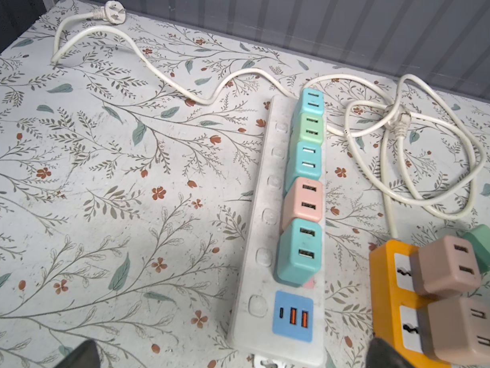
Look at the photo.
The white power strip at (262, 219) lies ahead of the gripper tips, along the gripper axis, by 171 mm.
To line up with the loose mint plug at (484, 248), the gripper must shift right.
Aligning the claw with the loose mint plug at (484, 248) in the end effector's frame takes 277 mm right and 88 mm down.
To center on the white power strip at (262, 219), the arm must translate right.
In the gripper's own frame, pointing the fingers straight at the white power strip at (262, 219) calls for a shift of 32 mm right and 50 mm down.
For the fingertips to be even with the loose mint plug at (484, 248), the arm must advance 177 mm.
